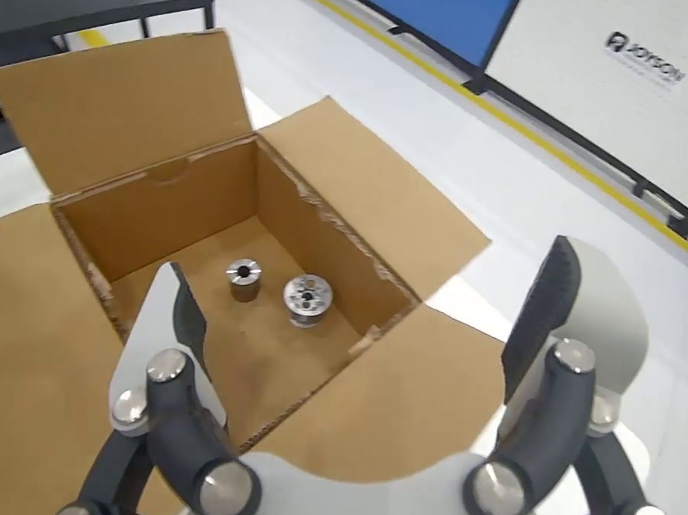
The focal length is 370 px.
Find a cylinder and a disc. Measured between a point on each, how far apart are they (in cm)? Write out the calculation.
Cylinder: at (244, 278), depth: about 45.2 cm
Disc: at (310, 299), depth: about 47.0 cm
Offset across the image: about 8.4 cm
Depth offset = 47.0 - 45.2 = 1.8 cm
Straight-line distance = sqrt(offset across the image^2 + depth offset^2) = sqrt(8.4^2 + 1.8^2) = 8.6 cm
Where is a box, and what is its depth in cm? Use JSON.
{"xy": [133, 181], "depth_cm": 38.8}
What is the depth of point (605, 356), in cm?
7.8
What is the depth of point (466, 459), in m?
0.061
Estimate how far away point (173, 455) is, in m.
0.063
